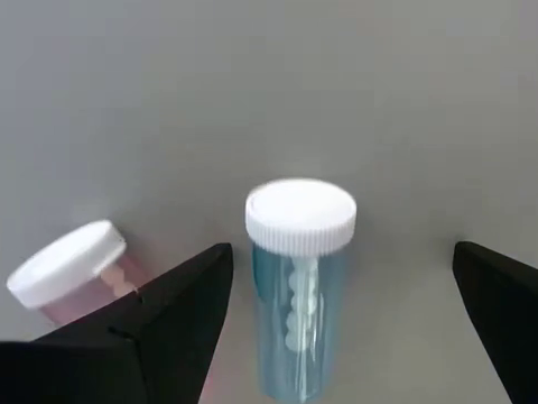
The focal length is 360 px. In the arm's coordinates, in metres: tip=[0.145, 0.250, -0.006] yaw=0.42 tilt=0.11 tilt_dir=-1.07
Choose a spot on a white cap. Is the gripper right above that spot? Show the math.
White cap: pixel (72, 259)
Going straight down, the gripper lands at: (353, 261)
Gap right in the picture ≈ -0.072 m
Gap up in the picture ≈ 0.011 m
Picture right, in the arm's axes = (cos(yaw), sin(yaw)) = (cos(0.42), sin(0.42)) = (0.913, 0.408)
Picture up, in the arm's axes = (-sin(yaw), cos(yaw)) = (-0.408, 0.913)
Move = gap right · picture right + gap up · picture up = -0.072 · (0.913, 0.408) + 0.011 · (-0.408, 0.913) = (-0.070, -0.019) m
Goal = tip + move = (0.145, 0.250) + (-0.070, -0.019) = (0.075, 0.231) m
Distance to move = √((-0.070)² + (-0.019)²) = 0.073 m
Lined up (within 0.02 m)? 0.073 ≥ 0.02, so no
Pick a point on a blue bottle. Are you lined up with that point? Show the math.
Blue bottle: pixel (299, 209)
Going straight down, the gripper lands at: (353, 261)
Gap right in the picture ≈ -0.015 m
Gap up in the picture ≈ 0.023 m
Picture right, in the arm's axes = (cos(yaw), sin(yaw)) = (cos(0.42), sin(0.42)) = (0.913, 0.408)
Picture up, in the arm's axes = (-sin(yaw), cos(yaw)) = (-0.408, 0.913)
Move = gap right · picture right + gap up · picture up = -0.015 · (0.913, 0.408) + 0.023 · (-0.408, 0.913) = (-0.023, 0.015) m
Goal = tip + move = (0.145, 0.250) + (-0.023, 0.015) = (0.122, 0.265) m
Distance to move = √((-0.023)² + 0.015²) = 0.027 m
Lined up (within 0.02 m)? 0.027 ≥ 0.02, so no
